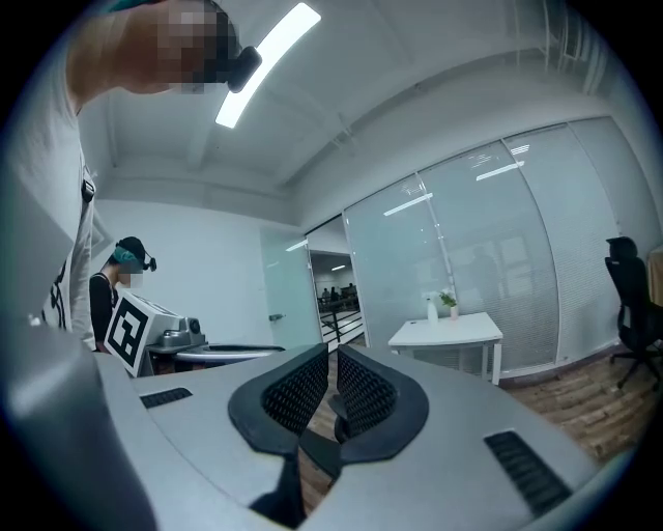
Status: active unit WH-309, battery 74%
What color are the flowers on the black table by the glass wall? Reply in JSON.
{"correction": "the table by the glass wall is white, not black", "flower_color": "white"}
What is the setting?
It is a bright white office room with glass partition walls and a wood-look floor.
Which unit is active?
The active unit is WH-309.
For the point at (294, 201) and the point at (395, 327), how much farther from the camera is the first?
1.17 m.
ok so the point at (453, 177) and the desk at (449, 333), which one is further away from the camera in this shot
The point at (453, 177).
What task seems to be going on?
People wearing head-mounted devices appear to be handling or testing hand-held grippers in an office.
